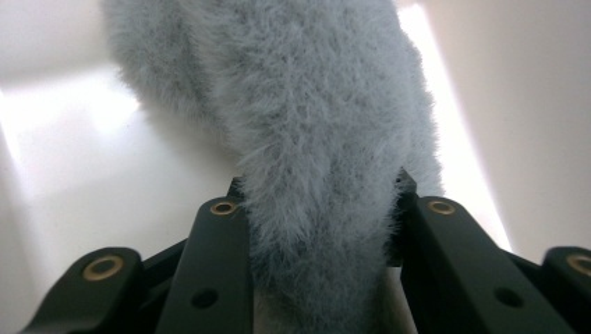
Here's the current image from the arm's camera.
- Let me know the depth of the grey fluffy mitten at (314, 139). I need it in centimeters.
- 7.5 centimeters
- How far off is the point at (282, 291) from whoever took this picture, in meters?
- 0.078 meters
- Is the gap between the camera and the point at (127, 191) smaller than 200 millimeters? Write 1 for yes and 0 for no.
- 1
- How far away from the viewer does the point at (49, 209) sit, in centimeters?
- 11.4 centimeters
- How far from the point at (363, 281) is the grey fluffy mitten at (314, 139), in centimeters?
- 3.8 centimeters
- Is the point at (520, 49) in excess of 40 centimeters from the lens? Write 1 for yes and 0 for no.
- 0
